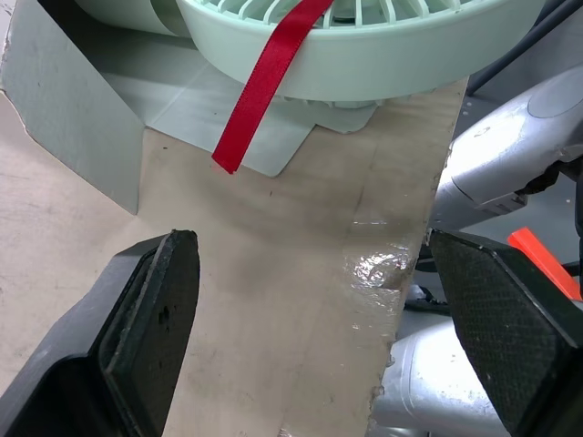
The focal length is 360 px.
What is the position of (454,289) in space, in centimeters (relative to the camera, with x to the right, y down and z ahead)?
(4.2, 1.9, 9.2)

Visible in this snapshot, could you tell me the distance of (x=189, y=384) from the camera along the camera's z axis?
0.377ft

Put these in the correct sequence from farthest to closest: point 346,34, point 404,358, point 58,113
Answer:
1. point 404,358
2. point 58,113
3. point 346,34

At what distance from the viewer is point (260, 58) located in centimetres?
10.1

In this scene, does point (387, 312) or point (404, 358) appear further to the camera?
point (404, 358)

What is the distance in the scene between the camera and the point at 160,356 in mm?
69

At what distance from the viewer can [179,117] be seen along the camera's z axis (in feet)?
0.60

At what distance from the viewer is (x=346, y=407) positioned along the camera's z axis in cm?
10.7

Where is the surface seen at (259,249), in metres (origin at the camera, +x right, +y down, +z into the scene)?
(-0.012, 0.012, 0.137)

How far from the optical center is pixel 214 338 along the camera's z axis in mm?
122

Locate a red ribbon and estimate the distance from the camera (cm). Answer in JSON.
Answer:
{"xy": [269, 82], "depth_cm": 10.2}

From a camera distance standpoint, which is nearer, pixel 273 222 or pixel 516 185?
pixel 273 222

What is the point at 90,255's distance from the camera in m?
0.14

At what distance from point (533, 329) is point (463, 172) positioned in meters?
0.33

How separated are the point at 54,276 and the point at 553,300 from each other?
16.2cm

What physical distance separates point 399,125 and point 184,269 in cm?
12.0

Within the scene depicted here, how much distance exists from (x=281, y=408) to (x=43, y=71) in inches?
5.36

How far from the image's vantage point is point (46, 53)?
0.12 meters
